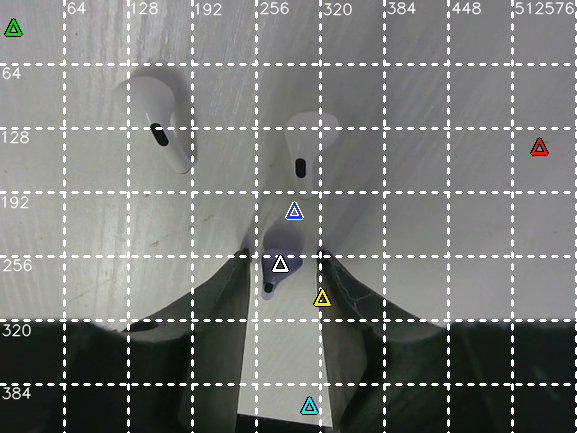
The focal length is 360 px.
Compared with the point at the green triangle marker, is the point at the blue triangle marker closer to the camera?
No.
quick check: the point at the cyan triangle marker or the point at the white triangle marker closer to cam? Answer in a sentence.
Looking at the point at the cyan triangle marker and the point at the white triangle marker, the camera sits closer to the point at the white triangle marker.
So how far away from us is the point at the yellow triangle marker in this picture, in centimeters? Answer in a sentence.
The camera is separated from the point at the yellow triangle marker by 12.5 cm.
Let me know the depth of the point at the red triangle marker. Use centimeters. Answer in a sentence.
The distance between the lens and the point at the red triangle marker is 11.9 cm.
